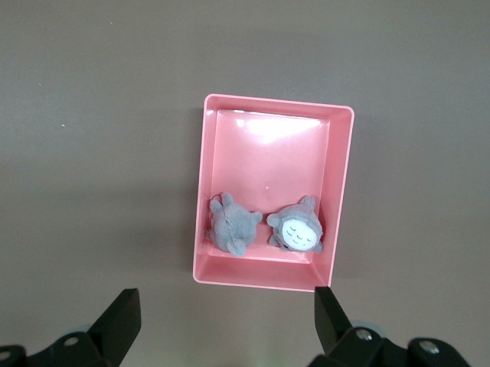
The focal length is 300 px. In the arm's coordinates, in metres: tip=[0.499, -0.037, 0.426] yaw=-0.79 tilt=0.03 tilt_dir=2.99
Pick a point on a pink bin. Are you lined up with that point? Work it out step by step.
Pink bin: pixel (272, 152)
Going straight down, the gripper lands at: (244, 186)
Offset right in the picture ≈ 0.056 m
Offset up in the picture ≈ 0.065 m
Picture right, in the arm's axes = (cos(yaw), sin(yaw)) = (cos(-0.79), sin(-0.79)) = (0.704, -0.710)
Picture up, in the arm's axes = (-sin(yaw), cos(yaw)) = (0.710, 0.704)
Move = offset right × picture right + offset up × picture up = 0.056 × (0.704, -0.710) + 0.065 × (0.710, 0.704) = (0.086, 0.006) m
New position = tip + move = (0.499, -0.037) + (0.086, 0.006) = (0.585, -0.031) m
Length of the move = √(0.086² + 0.006²) = 0.086 m
Lined up (within 0.02 m)? 0.086 ≥ 0.02, so no
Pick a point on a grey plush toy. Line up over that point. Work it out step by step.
Grey plush toy: pixel (232, 232)
Going straight down, the gripper lands at: (244, 186)
Offset right in the picture ≈ -0.020 m
Offset up in the picture ≈ -0.074 m
Picture right, in the arm's axes = (cos(yaw), sin(yaw)) = (cos(-0.79), sin(-0.79)) = (0.704, -0.710)
Picture up, in the arm's axes = (-sin(yaw), cos(yaw)) = (0.710, 0.704)
Move = offset right × picture right + offset up × picture up = -0.020 × (0.704, -0.710) + (-0.074) × (0.710, 0.704) = (-0.067, -0.038) m
New position = tip + move = (0.499, -0.037) + (-0.067, -0.038) = (0.432, -0.075) m
Length of the move = √((-0.067)² + (-0.038)²) = 0.077 m
Already lined up (within 0.02 m)? 0.077 ≥ 0.02, so no
